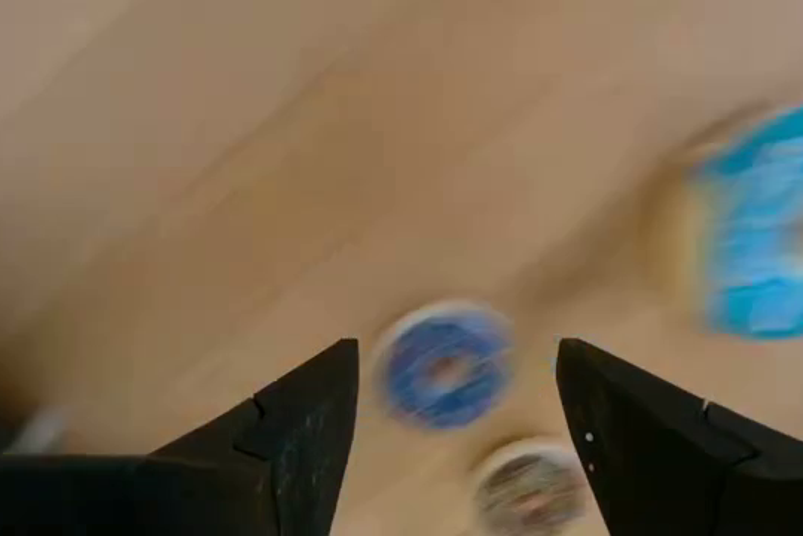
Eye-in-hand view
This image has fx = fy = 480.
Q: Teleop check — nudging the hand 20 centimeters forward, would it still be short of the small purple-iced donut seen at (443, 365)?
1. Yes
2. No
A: 2. No
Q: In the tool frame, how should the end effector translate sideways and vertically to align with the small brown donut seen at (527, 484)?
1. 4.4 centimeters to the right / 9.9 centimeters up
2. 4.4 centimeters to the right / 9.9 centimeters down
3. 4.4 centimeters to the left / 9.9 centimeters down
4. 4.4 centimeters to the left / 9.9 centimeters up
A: 2. 4.4 centimeters to the right / 9.9 centimeters down
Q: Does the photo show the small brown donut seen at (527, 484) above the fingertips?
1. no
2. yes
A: 1. no
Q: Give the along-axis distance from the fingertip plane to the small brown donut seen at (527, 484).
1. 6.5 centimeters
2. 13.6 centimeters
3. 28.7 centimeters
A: 1. 6.5 centimeters
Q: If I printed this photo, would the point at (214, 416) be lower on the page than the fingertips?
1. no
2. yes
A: 2. yes
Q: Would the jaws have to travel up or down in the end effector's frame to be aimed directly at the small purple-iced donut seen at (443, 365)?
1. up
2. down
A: 2. down
